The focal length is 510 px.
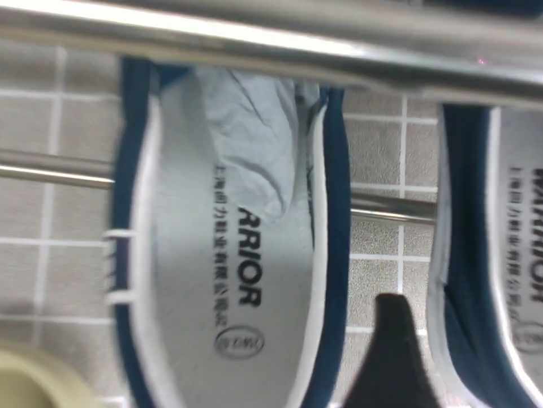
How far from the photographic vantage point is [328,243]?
0.148m

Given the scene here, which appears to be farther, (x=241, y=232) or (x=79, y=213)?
(x=79, y=213)

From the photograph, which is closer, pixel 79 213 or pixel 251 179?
pixel 251 179

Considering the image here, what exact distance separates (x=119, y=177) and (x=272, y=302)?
0.068m

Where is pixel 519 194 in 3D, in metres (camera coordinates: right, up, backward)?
(0.092, 0.004, -0.183)

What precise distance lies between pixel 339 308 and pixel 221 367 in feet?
0.175

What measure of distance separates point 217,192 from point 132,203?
0.146ft

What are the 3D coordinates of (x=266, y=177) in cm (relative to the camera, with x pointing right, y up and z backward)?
(-0.2, 0.9, -18.2)

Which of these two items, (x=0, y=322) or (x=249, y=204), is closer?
(x=249, y=204)

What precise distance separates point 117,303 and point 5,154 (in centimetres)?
20.1

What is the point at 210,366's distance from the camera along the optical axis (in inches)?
6.95

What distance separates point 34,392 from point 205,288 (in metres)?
0.134

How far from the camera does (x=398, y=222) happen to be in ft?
0.949

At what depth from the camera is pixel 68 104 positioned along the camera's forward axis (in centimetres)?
30.9

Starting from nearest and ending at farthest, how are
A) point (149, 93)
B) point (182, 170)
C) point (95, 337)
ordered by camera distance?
point (149, 93) → point (182, 170) → point (95, 337)

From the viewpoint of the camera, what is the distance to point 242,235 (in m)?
0.186

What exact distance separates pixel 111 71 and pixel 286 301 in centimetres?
19.6

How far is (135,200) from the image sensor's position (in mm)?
148

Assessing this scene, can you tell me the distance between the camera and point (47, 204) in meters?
0.301

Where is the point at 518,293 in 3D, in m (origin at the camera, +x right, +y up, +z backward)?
(0.089, -0.032, -0.179)

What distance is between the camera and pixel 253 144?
0.181 meters

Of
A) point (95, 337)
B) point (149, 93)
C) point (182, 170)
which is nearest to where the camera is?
point (149, 93)

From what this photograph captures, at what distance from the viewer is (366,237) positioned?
0.293m
